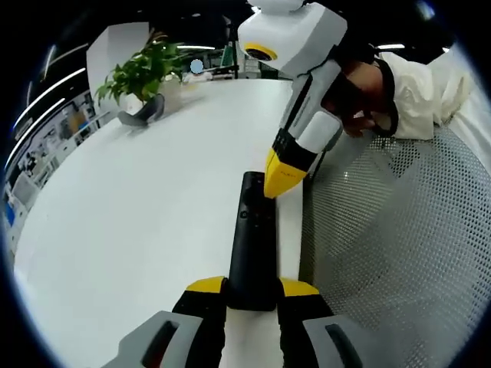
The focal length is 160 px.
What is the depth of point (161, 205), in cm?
17.9
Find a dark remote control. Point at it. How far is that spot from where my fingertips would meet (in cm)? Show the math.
Where the fingertips would meet: at (250, 260), depth ≈ 12.4 cm
Dark remote control: at (253, 277), depth ≈ 10.9 cm
Forward = object depth - fingertip depth = 10.9 - 12.4 = -1.5 cm
Right of the fingertips ≈ 0.2 cm
Down from the fingertips ≈ 0.8 cm
Total distance = √(forward² + right² + down²) = √((-1.5)² + 0.2² + 0.8²) = 1.7 cm
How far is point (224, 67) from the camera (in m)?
1.16
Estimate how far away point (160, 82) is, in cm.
37.0
